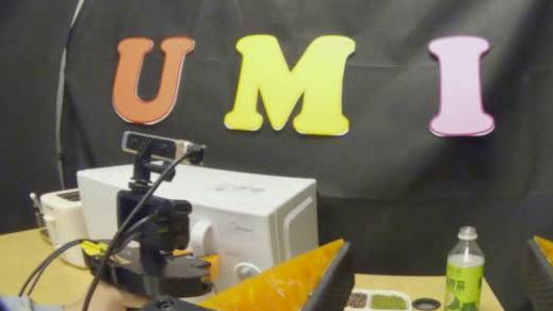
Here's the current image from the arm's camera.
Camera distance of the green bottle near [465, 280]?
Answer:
0.461 m
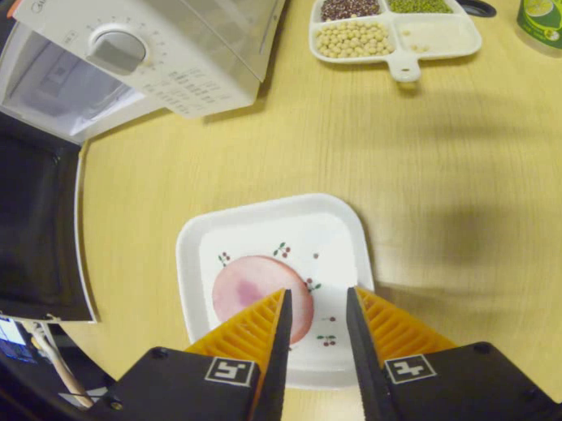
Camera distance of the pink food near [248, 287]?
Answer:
0.180 m
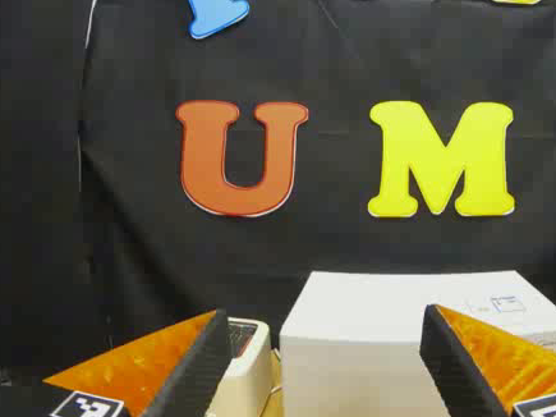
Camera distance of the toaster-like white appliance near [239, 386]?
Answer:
0.523 m
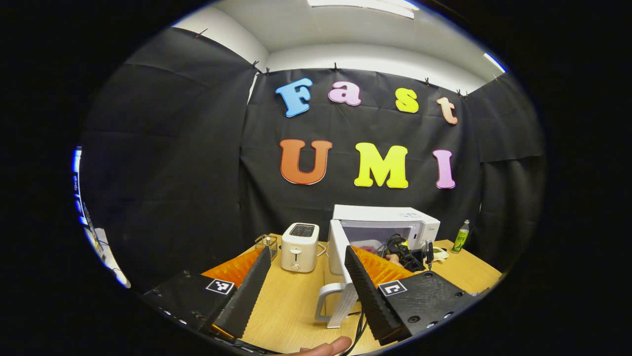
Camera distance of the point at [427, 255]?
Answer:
0.298 m
